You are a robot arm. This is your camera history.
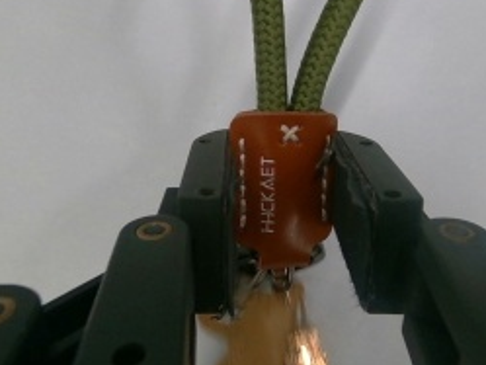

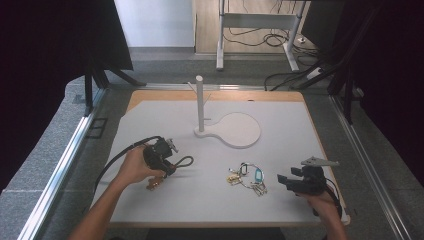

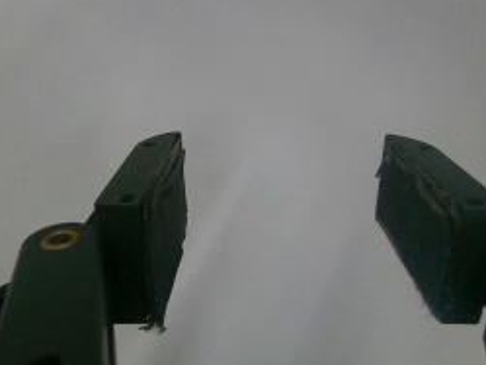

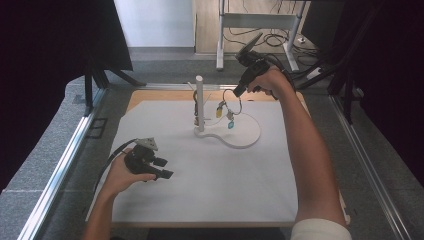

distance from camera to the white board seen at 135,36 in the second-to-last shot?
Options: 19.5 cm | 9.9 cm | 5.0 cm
19.5 cm
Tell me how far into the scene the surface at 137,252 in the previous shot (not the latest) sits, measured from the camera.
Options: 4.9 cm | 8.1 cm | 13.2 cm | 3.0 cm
8.1 cm
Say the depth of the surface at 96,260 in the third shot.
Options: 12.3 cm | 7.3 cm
7.3 cm
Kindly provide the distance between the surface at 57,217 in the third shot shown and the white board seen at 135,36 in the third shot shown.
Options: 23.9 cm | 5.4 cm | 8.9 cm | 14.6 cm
8.9 cm
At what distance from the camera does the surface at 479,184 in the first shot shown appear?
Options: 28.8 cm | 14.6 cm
14.6 cm
